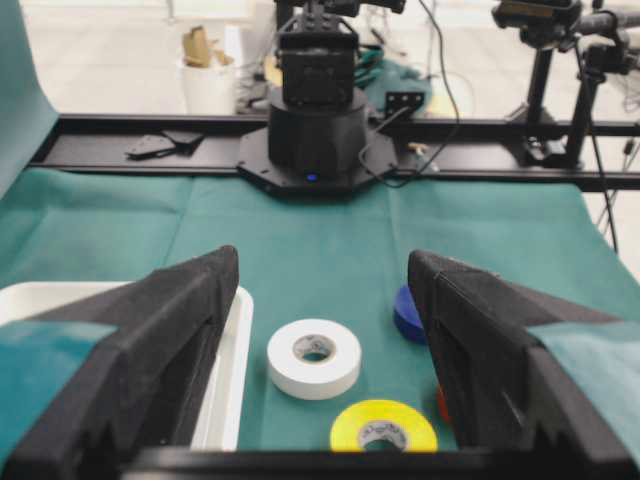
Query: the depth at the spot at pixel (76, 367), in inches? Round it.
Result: Relative to the camera, the spot at pixel (76, 367) sits at a depth of 4 in.
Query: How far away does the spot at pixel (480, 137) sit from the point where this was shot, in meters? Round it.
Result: The z-distance from the camera to the spot at pixel (480, 137) is 0.95 m.
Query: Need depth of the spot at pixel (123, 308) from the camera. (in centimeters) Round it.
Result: The range from the camera to the spot at pixel (123, 308) is 11 cm.
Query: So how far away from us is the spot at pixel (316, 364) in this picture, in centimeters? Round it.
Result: The estimated depth of the spot at pixel (316, 364) from the camera is 51 cm.
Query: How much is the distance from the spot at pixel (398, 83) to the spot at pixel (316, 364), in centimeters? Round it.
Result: From the spot at pixel (398, 83) to the spot at pixel (316, 364) it is 61 cm.
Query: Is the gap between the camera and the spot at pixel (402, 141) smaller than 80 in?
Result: Yep
